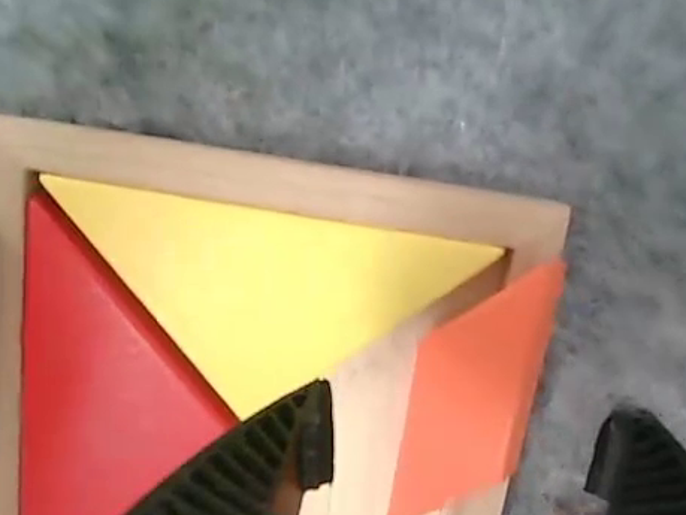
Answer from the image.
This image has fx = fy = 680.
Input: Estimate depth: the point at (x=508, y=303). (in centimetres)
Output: 13.0 centimetres
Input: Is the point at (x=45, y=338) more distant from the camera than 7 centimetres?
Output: yep
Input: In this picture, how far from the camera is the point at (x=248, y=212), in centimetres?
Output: 15.3 centimetres
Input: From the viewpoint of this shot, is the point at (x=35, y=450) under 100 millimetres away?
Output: nope
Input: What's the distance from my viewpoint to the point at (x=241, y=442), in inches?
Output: 4.2 inches
